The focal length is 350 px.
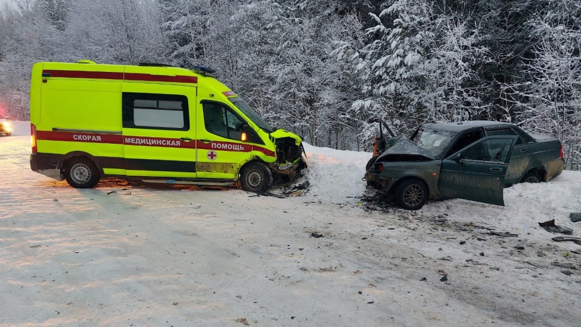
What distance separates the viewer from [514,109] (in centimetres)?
1681

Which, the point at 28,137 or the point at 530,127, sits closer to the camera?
the point at 530,127

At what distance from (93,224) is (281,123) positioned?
18875 millimetres

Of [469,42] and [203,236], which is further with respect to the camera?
[469,42]

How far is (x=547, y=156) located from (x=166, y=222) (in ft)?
27.1

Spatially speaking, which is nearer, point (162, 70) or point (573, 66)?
point (162, 70)

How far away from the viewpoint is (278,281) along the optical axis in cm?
420

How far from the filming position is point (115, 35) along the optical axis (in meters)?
29.1

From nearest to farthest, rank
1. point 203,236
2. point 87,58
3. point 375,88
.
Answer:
point 203,236, point 375,88, point 87,58

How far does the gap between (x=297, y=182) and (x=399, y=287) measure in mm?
5012

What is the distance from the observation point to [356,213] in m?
7.07

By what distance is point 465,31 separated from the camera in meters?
15.4

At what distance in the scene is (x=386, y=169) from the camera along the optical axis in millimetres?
7070

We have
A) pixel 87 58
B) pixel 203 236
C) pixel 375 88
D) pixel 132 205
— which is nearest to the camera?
pixel 203 236

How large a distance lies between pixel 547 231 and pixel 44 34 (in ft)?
166

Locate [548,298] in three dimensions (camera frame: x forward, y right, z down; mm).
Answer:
(4047, 2961, 1548)

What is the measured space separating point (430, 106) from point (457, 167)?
32.4 feet

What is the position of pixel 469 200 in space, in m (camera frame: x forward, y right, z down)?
(7.31, 3.71, 0.77)

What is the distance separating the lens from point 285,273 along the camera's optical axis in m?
4.40

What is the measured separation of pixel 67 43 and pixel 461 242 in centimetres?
4023

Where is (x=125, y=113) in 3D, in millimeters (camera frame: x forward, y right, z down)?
(7918, -3699, -1121)

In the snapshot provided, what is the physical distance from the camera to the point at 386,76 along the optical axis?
641 inches

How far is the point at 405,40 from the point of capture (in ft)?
51.0
